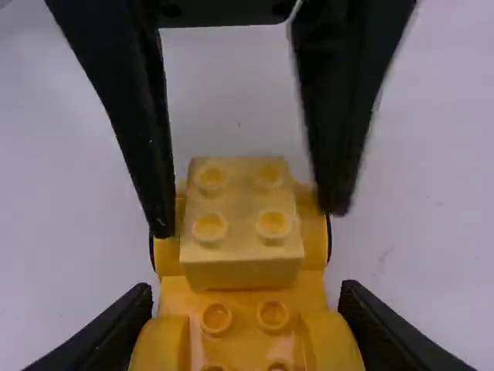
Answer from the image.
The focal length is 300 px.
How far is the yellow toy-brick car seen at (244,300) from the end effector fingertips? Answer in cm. The distance separating the yellow toy-brick car seen at (244,300) from the fingertips is 0.6 centimetres.
